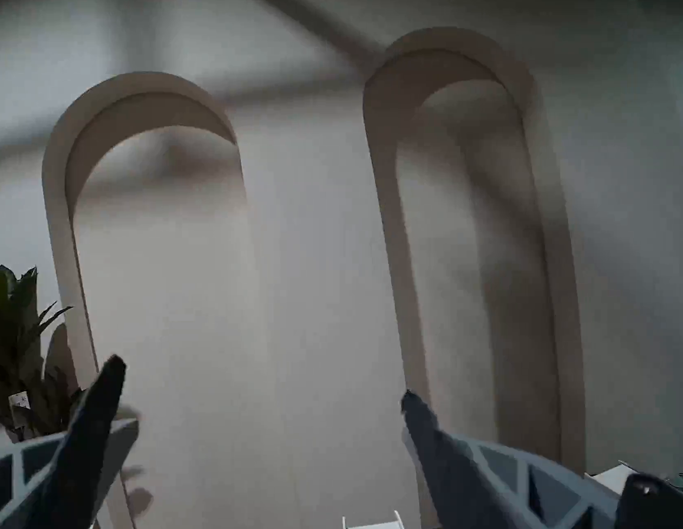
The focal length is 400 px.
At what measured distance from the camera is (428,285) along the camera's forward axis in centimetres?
180.1

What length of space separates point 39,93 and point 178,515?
1932mm

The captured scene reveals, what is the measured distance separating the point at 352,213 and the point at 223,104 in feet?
2.120

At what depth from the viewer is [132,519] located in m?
1.524

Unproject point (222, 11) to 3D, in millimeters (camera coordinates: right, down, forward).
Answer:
(-447, -1021, 1530)

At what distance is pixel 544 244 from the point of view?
1887 mm

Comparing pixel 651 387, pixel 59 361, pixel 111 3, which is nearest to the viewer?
pixel 59 361

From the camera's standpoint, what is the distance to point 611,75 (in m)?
1.806

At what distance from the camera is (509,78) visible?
1.846 metres

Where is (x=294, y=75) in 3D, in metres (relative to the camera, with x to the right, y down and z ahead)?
(-0.169, -0.736, 1.560)

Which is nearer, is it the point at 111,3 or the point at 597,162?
the point at 111,3

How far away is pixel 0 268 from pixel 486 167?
195.9 centimetres

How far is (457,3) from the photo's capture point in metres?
1.699

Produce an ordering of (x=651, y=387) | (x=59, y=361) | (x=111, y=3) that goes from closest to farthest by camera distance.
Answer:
(x=59, y=361) → (x=111, y=3) → (x=651, y=387)

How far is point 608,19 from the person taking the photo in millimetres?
1838

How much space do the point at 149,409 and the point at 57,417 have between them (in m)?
0.392

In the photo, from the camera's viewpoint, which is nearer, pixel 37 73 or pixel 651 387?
pixel 37 73

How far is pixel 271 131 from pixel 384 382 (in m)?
1.060

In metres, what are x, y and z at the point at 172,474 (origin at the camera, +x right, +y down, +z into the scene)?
(-0.733, 0.936, 1.570)

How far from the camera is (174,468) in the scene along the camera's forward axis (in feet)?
5.162

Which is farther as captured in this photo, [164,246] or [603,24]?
[603,24]

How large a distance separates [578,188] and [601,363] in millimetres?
741

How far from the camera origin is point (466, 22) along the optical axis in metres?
1.699
